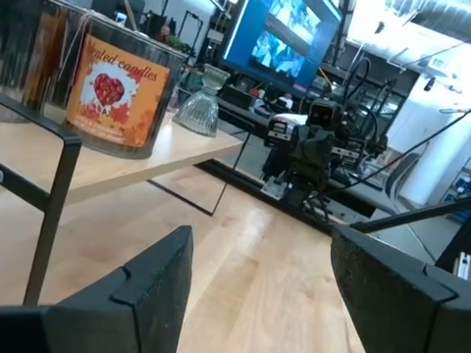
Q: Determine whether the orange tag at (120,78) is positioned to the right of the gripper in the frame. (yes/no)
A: No.
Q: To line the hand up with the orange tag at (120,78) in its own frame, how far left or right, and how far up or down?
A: Left by 0.089 m, up by 0.046 m.
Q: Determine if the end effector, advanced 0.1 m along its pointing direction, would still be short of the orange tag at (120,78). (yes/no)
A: Yes.
